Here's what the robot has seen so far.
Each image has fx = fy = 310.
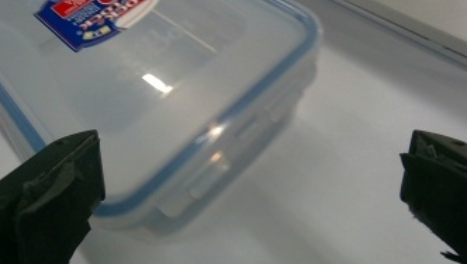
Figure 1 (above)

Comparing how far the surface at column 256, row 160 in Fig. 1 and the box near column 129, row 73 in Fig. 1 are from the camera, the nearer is the box near column 129, row 73 in Fig. 1.
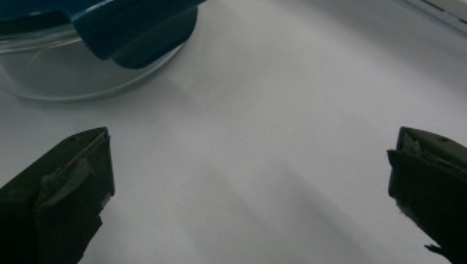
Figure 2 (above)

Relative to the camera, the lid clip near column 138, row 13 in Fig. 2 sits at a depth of 98 mm.
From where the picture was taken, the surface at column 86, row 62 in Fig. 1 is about 133 mm away.
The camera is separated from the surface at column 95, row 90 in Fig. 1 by 128 mm.
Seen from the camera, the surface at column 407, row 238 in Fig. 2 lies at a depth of 126 mm.
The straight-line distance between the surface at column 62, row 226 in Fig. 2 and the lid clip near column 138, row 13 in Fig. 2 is 68 mm.
